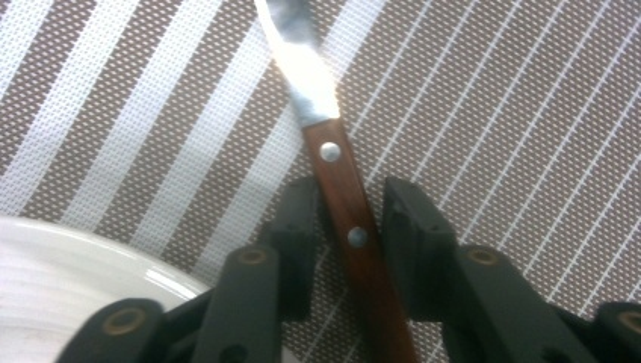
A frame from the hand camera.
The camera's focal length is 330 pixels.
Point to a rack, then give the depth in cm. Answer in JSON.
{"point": null, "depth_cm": null}
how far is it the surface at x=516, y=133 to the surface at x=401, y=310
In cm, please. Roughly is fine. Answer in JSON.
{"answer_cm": 7}
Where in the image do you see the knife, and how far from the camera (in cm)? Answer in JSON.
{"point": [343, 204], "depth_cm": 9}
